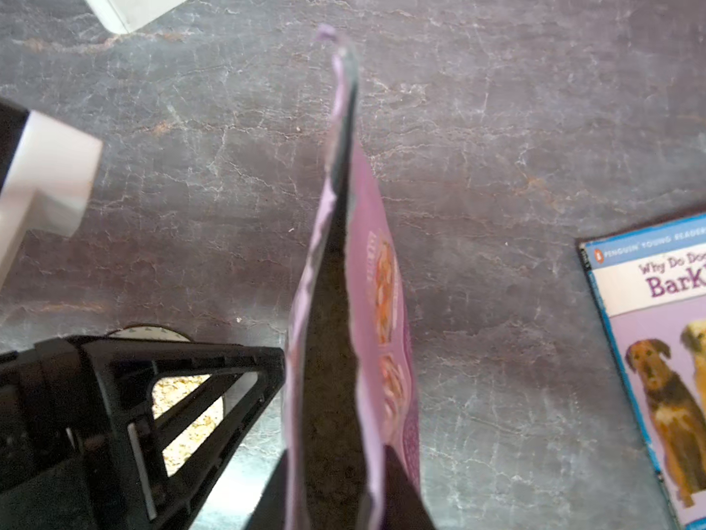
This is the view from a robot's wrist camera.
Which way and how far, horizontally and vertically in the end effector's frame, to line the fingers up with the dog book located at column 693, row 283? Right by 0.309 meters / down by 0.043 meters.
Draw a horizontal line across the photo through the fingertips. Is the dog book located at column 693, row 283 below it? No.
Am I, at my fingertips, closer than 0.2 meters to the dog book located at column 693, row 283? No.
